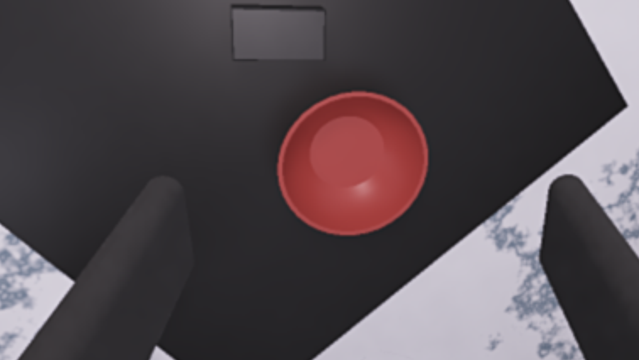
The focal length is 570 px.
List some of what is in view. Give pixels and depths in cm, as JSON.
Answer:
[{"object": "block", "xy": [278, 32], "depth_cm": 39.2}, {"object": "bowl", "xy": [352, 163], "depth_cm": 46.1}]

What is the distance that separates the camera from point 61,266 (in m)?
0.463

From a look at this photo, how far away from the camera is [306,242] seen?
19.17 inches

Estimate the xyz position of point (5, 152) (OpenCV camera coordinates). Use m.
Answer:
(-0.216, -0.020, 0.425)

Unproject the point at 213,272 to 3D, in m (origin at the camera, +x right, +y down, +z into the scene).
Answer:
(-0.084, 0.074, 0.485)

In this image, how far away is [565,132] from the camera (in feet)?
1.587

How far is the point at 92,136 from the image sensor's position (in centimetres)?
42.8

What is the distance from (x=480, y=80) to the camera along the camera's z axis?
454 millimetres

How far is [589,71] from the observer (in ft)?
1.525

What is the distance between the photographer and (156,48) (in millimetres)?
410

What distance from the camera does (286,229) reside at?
0.479 m
